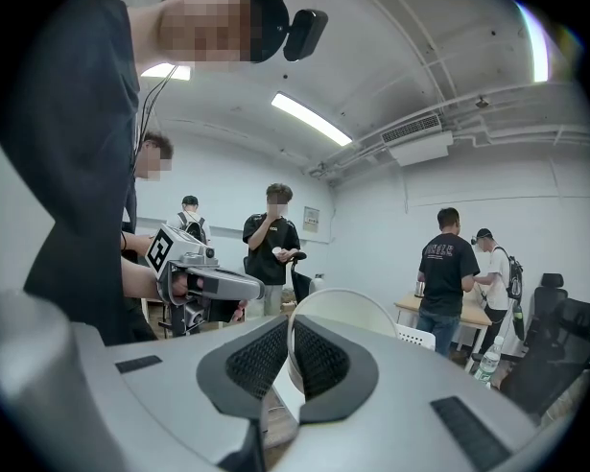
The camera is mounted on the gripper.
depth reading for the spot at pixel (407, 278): 207 cm
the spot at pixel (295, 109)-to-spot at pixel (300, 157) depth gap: 121 cm
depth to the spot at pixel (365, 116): 187 cm
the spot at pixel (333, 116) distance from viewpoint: 199 cm
